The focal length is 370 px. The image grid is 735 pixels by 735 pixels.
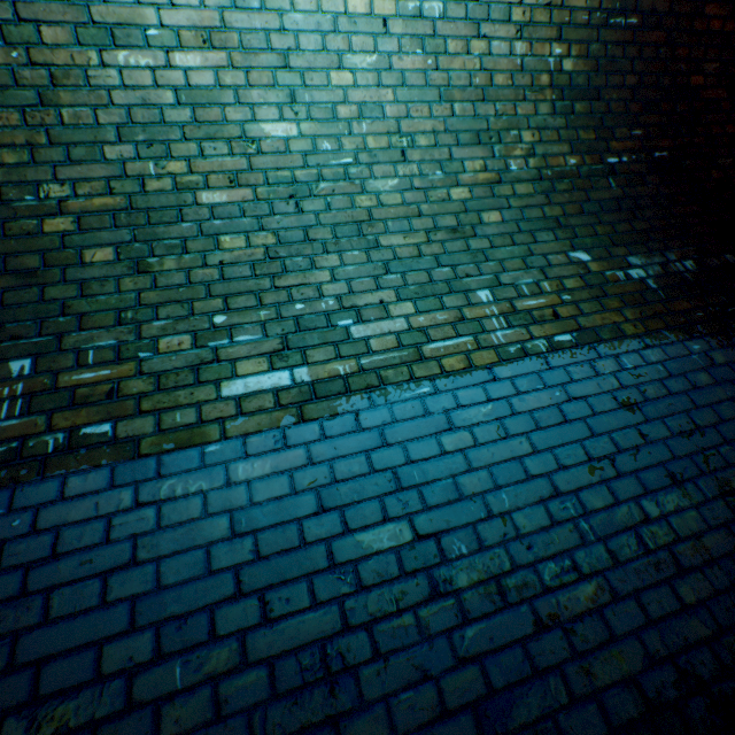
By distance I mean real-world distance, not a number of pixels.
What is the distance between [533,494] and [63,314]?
85.7 inches

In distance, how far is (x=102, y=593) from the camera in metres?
1.16

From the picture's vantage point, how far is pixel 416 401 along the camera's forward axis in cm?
165

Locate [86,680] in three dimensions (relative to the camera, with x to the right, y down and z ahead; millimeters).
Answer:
(-798, 889, 1044)

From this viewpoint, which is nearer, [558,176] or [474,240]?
[474,240]

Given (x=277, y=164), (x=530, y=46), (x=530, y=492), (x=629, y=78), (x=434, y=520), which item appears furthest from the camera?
(x=629, y=78)

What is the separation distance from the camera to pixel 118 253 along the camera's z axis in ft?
5.95

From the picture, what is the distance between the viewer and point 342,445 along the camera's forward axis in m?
1.50

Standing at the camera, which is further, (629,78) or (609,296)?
(629,78)

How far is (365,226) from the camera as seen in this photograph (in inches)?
83.4

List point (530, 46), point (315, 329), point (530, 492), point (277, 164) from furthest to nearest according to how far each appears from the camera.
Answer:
point (530, 46) → point (277, 164) → point (315, 329) → point (530, 492)

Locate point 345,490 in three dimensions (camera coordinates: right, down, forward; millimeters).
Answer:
(-86, 472, 1405)

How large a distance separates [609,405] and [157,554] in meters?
1.97

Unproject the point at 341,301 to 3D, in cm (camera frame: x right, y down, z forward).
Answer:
(-13, -34, 189)

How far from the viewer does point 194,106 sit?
1.99 m

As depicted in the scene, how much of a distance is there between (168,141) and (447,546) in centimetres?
238

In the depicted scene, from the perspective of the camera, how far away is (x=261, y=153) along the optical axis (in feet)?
6.78

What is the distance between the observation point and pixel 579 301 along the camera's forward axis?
2107 mm

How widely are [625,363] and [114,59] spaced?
3.05 m

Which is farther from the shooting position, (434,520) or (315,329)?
(315,329)

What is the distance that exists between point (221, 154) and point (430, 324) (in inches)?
58.1

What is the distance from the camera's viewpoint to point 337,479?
1.43 m

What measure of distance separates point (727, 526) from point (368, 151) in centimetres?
253
